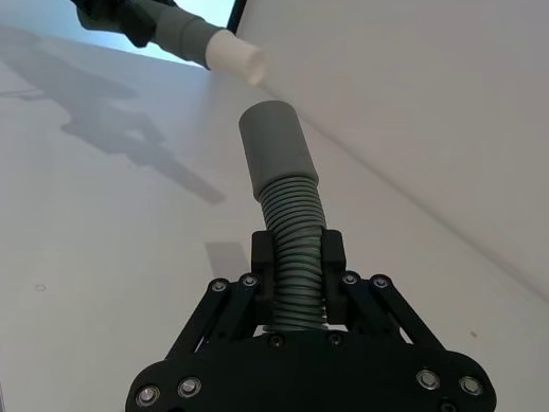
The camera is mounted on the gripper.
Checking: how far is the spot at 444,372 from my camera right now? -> 11.0 cm.
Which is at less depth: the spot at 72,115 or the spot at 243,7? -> The spot at 72,115.
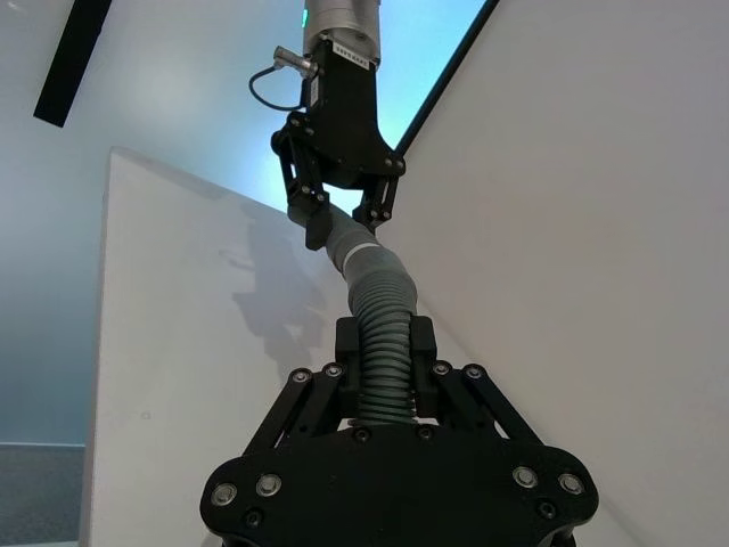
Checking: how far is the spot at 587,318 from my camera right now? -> 59.9 cm.
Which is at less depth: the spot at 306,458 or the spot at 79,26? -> The spot at 306,458.
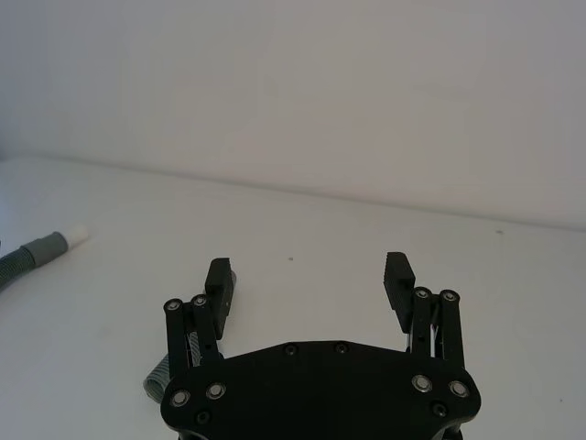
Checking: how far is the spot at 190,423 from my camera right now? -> 9.5 cm.
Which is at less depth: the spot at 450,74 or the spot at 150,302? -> The spot at 150,302.
